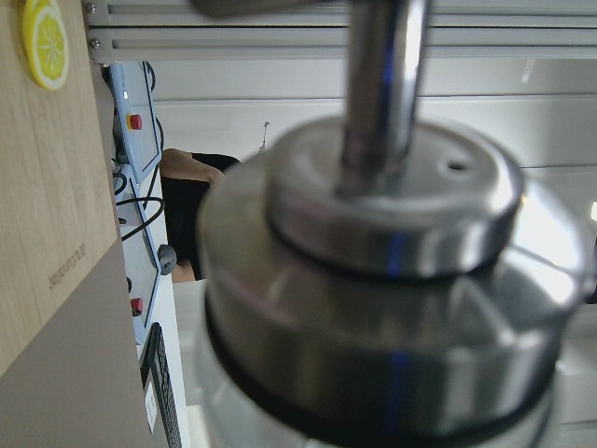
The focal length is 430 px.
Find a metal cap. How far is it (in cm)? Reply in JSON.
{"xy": [436, 219], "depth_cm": 17.8}
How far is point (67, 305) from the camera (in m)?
0.374
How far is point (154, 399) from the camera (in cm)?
79.9
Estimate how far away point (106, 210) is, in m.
0.439
